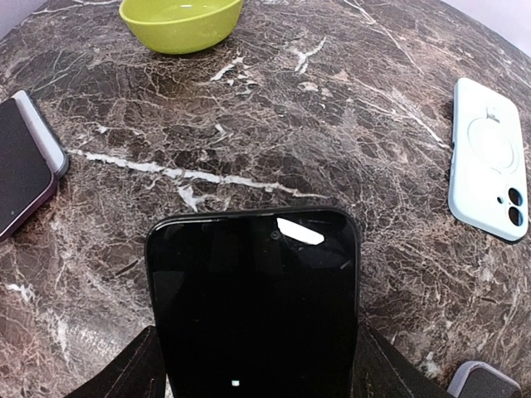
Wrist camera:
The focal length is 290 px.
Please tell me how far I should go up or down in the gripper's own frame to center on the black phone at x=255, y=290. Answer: The TCP, moving up or down in gripper coordinates to center on the black phone at x=255, y=290, needs to go 2.3 cm up.
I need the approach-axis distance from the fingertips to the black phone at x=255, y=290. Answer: To be level with the black phone at x=255, y=290, the gripper must still advance 0.5 cm.
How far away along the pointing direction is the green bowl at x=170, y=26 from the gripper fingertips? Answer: For the fingertips to be even with the green bowl, the arm must advance 15.2 cm.
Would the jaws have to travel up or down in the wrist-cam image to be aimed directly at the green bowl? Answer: Aiming the end effector at the green bowl requires, in the camera image, a move up.
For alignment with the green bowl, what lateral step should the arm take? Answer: I need to move sideways to line up with the green bowl, and the move is 6.6 cm to the left.
